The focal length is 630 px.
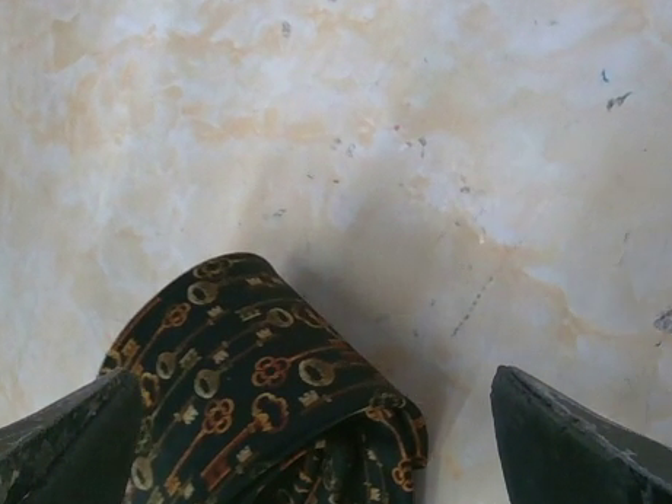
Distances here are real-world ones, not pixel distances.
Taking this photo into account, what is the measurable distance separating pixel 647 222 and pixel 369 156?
0.090m

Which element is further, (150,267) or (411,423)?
(150,267)

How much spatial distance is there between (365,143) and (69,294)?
7.93 inches

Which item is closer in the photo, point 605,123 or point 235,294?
point 605,123

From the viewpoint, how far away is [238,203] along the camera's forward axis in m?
0.253

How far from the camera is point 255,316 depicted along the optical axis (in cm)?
18.6

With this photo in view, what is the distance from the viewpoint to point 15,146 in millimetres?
379

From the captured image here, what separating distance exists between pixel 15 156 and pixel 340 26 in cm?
24.9

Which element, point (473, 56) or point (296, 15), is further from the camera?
point (296, 15)

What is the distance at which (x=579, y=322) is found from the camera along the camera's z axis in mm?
167

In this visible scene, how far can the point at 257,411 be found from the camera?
0.536ft

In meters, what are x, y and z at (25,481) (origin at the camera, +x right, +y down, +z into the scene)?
(-0.045, 0.033, 0.089)

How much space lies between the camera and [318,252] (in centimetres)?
22.5

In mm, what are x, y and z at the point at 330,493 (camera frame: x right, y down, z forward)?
(-2, 80, 204)

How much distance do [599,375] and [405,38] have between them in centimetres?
11.9

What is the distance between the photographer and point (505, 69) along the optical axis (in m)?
0.185

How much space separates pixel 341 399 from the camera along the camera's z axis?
16.2cm

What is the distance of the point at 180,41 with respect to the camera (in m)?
0.281

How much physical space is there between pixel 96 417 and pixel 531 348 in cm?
11.5

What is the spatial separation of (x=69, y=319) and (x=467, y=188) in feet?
0.777

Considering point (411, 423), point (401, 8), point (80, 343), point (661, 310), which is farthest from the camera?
point (80, 343)

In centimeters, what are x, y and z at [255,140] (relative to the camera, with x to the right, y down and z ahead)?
(-3.1, -4.3, 24.8)

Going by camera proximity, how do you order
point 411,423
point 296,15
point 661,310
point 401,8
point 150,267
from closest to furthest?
point 661,310
point 411,423
point 401,8
point 296,15
point 150,267
